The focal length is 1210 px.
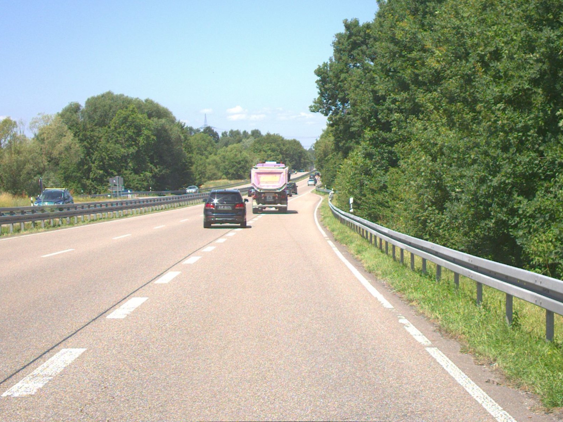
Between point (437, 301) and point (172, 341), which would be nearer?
point (172, 341)

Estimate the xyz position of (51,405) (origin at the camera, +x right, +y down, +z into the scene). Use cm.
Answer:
(-166, 140, 872)

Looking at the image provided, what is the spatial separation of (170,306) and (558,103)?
32.5 ft

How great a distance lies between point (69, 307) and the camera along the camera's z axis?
53.5 feet

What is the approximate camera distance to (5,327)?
45.6 feet

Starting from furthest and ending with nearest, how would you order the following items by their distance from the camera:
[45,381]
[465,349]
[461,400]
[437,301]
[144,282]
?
[144,282]
[437,301]
[465,349]
[45,381]
[461,400]

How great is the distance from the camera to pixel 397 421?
26.9ft

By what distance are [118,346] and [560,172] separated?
12.1 meters

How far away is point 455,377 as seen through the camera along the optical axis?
10.3m

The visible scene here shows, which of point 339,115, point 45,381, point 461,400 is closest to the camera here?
point 461,400

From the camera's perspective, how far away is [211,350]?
11933 mm

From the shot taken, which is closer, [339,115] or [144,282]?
[144,282]

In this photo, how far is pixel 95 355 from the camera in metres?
11.5

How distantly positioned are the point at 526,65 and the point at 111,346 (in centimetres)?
1176

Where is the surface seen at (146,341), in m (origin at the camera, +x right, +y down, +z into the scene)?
(-1.41, 1.35, 12.56)

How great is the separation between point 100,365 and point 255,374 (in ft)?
4.92

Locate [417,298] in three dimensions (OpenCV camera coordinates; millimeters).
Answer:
(1966, 1250, 17362)

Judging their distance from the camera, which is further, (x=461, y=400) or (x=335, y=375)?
(x=335, y=375)

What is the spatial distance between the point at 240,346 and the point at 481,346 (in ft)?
7.98

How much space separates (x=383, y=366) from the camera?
35.6 ft

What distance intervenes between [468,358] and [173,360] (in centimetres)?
278

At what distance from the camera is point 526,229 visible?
21452 mm

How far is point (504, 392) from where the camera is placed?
9.53 metres
